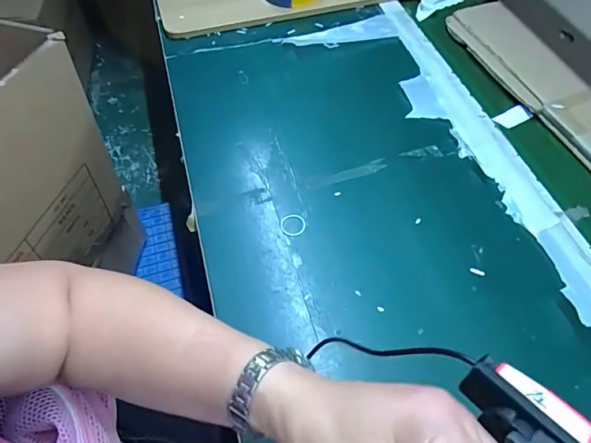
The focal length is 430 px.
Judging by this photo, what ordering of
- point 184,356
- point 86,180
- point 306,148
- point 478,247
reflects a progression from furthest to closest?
1. point 86,180
2. point 306,148
3. point 478,247
4. point 184,356

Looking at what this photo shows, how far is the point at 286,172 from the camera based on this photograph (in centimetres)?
58.8

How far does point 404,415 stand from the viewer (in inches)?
8.28

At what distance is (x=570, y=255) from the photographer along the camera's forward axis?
513 millimetres

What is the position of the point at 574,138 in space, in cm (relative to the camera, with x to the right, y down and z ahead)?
(39.8, -11.9, 61.1)

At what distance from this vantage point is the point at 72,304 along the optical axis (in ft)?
0.974

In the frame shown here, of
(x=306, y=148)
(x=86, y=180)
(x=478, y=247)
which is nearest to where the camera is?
(x=478, y=247)

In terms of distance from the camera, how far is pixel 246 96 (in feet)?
2.192

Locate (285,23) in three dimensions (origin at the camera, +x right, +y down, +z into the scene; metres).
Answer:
(-0.019, -0.364, 0.779)

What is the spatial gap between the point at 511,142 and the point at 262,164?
359mm

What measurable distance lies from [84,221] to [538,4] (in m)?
0.888

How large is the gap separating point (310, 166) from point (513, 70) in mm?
378

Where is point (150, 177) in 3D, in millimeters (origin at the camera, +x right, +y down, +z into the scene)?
(-517, -159, 1541)

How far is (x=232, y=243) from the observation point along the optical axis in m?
0.529

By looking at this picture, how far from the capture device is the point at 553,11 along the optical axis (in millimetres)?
761

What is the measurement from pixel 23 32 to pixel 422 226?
1.881 feet

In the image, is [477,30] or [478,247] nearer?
[478,247]

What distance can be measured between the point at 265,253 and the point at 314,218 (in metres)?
0.081

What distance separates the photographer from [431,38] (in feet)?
2.491

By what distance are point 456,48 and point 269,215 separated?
1.524 feet

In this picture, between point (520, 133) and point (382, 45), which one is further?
point (382, 45)

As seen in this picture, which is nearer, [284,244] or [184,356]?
[184,356]

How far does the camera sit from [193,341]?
283 mm
